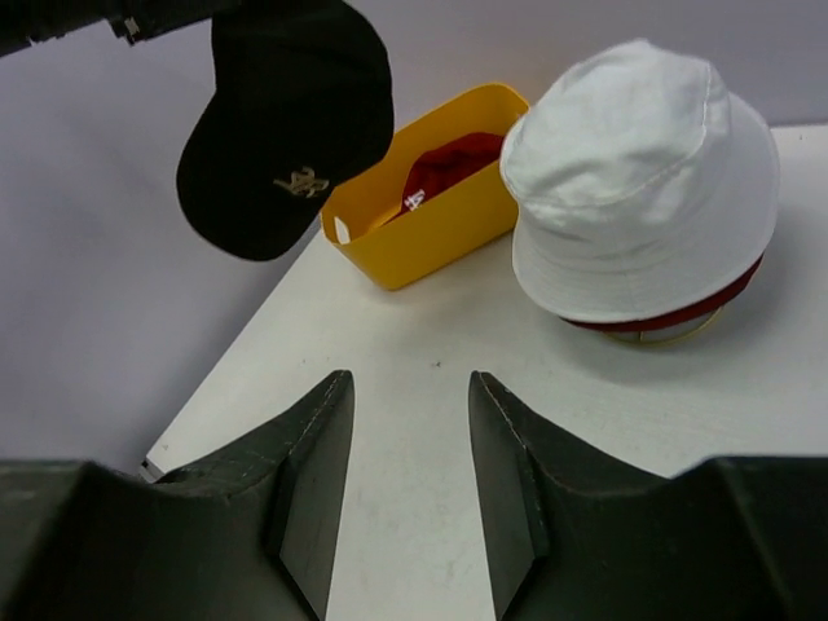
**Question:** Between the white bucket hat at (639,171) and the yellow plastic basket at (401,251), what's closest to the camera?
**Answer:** white bucket hat

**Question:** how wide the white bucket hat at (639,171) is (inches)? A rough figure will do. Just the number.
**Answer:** 9

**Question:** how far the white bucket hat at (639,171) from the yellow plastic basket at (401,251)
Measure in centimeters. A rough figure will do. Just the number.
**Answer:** 36

